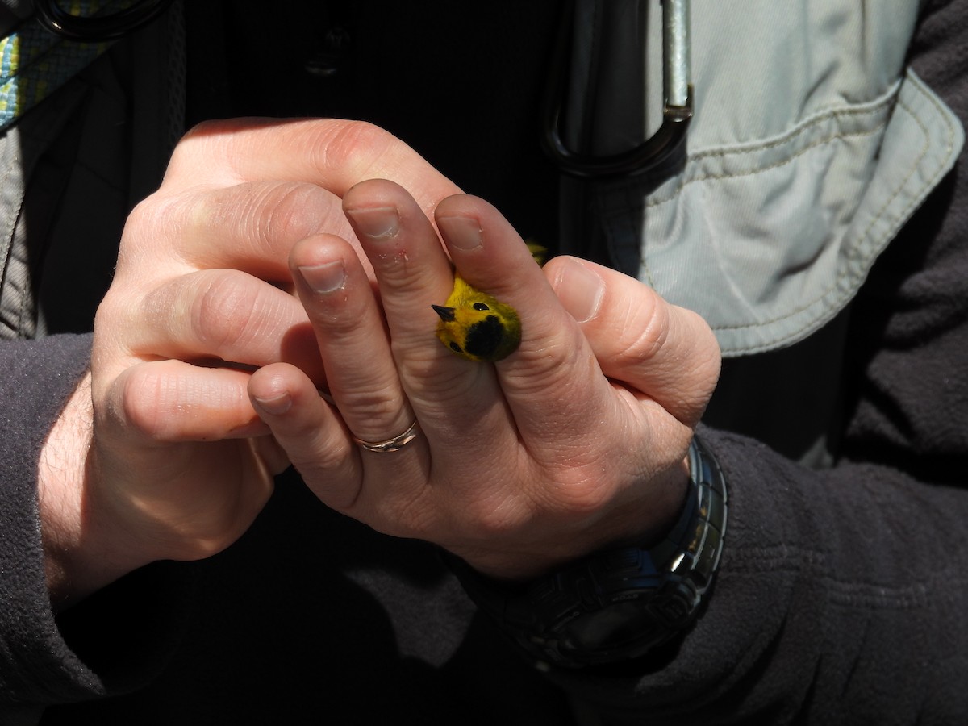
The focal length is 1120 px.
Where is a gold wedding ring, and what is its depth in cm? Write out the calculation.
Location: (391, 441)
Edge pixels: (357, 444), (419, 431)
Size in the image = sqrt((419 - 357)^2 + (444 - 431)^2) = 63 px
Physical size: about 1.8 cm
Distance = focal length * physical size / size in the image = 1120 * 1.8 / 63 = 32.0 cm
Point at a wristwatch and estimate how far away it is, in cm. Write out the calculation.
Location: (615, 587)
Edge pixels: (512, 638), (725, 529)
Size in the image = sqrt((725 - 512)^2 + (638 - 529)^2) = 239 px
Physical size: about 8.1 cm
Distance = focal length * physical size / size in the image = 1120 * 8.1 / 239 = 38.0 cm
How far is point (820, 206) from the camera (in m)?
0.426
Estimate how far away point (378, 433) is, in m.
0.308
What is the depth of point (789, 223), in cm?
41.4
